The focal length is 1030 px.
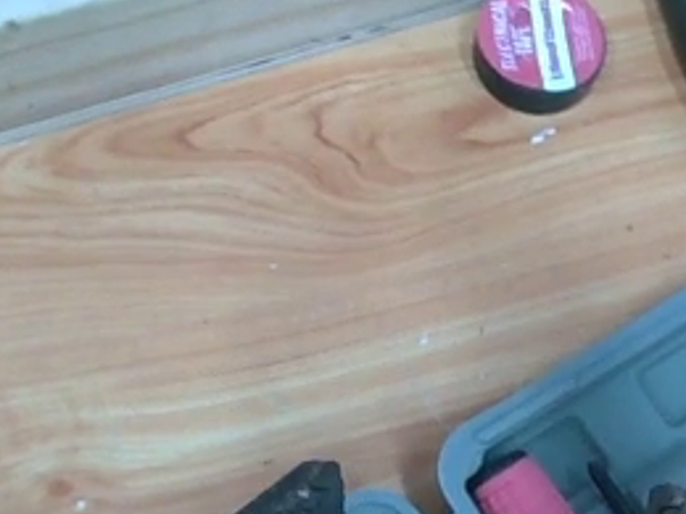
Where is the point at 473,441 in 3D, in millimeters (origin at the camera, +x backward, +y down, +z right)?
(-270, 49, 35)

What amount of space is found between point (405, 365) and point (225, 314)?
0.05 metres

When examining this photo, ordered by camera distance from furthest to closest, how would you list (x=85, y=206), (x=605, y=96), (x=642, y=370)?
1. (x=605, y=96)
2. (x=85, y=206)
3. (x=642, y=370)

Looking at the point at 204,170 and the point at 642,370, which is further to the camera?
the point at 204,170

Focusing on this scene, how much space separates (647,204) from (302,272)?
4.42 inches

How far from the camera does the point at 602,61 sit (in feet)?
1.08

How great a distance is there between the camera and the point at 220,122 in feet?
1.08

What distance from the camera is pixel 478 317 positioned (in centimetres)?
30.8

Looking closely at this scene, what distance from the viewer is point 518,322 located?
1.010 feet

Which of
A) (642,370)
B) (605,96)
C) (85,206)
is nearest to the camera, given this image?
(642,370)

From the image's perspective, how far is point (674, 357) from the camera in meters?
0.29

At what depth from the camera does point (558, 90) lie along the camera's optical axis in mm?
326

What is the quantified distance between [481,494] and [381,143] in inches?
4.64

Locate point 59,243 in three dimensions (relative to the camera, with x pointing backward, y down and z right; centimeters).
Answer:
(-31.1, -0.3, -8.0)

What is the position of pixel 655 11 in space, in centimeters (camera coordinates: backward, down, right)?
(-35.3, -8.4, 10.8)

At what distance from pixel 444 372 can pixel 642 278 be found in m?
0.07

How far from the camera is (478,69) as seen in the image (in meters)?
0.34

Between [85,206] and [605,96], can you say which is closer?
[85,206]

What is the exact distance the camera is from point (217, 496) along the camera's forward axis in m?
0.28

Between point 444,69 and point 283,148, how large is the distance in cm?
5.9

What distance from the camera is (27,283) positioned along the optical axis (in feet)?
1.00

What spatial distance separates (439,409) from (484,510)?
0.04 m
